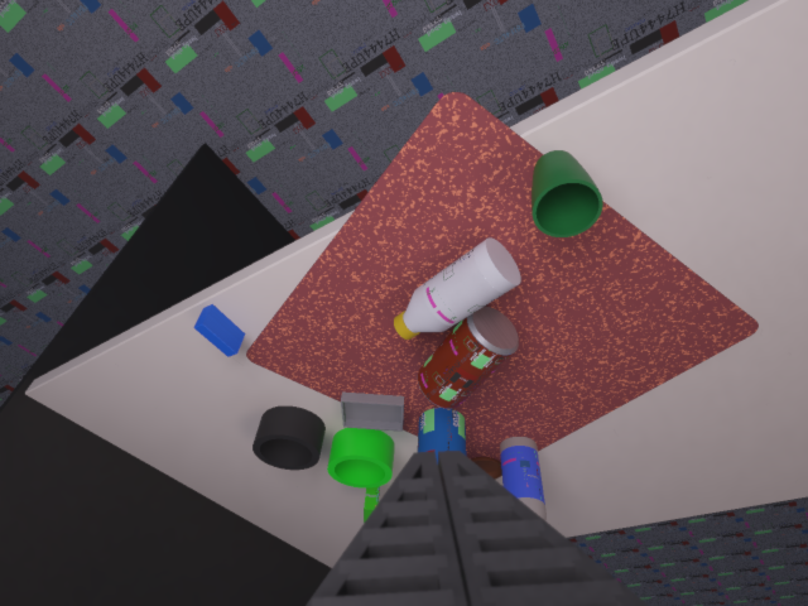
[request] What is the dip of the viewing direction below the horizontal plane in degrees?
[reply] 47°
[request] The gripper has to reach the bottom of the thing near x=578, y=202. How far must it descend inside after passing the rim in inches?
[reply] 2.4 inches
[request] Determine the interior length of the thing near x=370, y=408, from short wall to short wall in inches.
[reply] 3.2 inches
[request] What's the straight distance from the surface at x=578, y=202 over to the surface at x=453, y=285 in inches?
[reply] 5.4 inches
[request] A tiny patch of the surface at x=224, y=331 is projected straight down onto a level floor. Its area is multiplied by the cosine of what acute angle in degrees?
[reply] 89°
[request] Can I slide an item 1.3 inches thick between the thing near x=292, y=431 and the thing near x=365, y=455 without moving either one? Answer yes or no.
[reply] no
